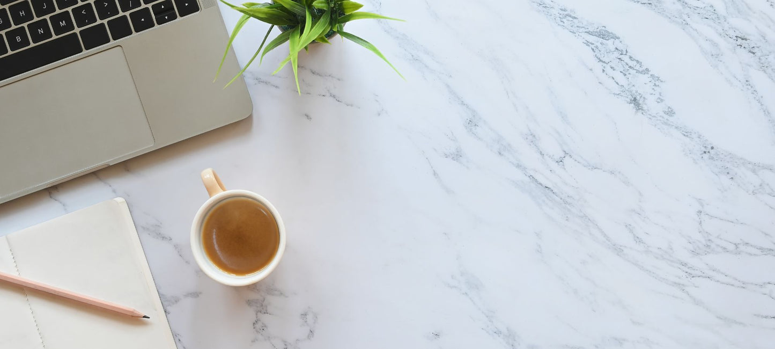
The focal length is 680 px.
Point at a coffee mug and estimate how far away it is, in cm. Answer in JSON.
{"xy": [198, 232], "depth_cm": 52.4}
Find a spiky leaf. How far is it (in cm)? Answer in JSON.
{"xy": [295, 54], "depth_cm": 46.2}
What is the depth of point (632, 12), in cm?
56.8
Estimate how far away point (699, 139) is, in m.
0.571
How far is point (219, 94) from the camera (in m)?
0.538
